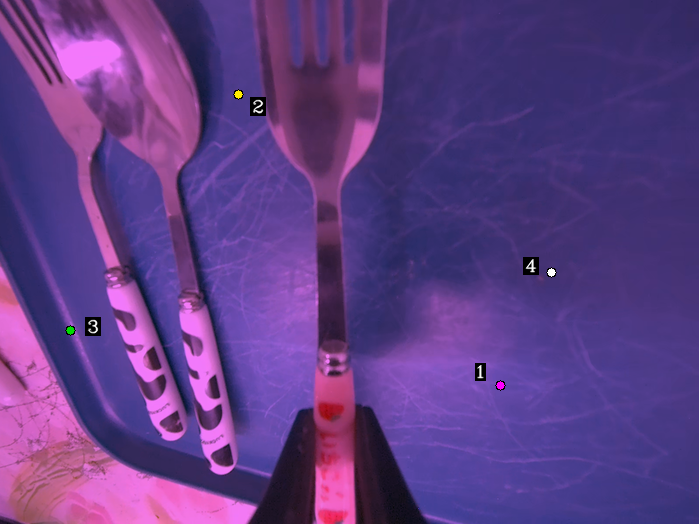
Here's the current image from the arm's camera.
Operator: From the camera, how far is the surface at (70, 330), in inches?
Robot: approx. 5.7 inches
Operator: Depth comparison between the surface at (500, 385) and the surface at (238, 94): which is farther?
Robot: the surface at (500, 385)
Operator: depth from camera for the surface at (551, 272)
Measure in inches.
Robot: approx. 3.7 inches
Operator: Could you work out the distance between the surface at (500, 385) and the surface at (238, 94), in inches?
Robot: approx. 5.1 inches
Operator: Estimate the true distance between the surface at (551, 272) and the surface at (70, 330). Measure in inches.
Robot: approx. 8.5 inches
